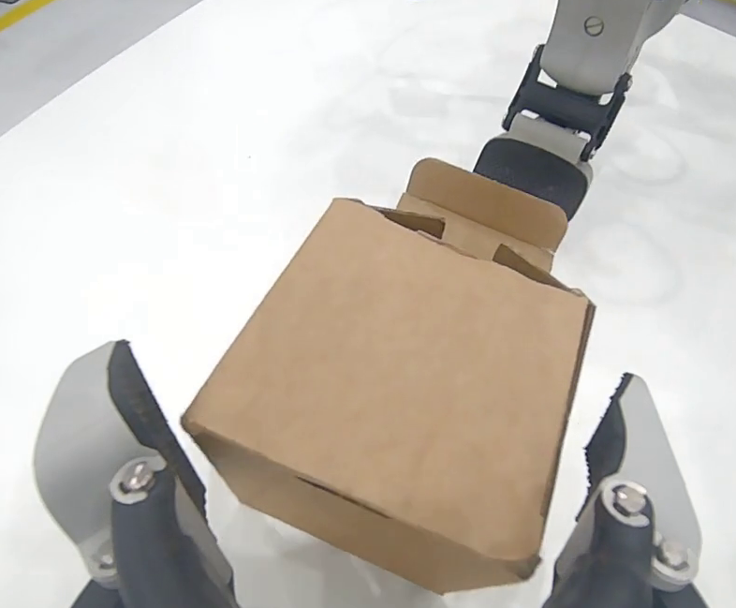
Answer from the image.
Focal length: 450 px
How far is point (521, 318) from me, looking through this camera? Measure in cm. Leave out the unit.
11.9

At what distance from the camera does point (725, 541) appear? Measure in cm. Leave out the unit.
16.1

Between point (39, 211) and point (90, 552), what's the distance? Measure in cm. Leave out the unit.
22.0

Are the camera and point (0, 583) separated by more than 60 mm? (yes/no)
Yes.

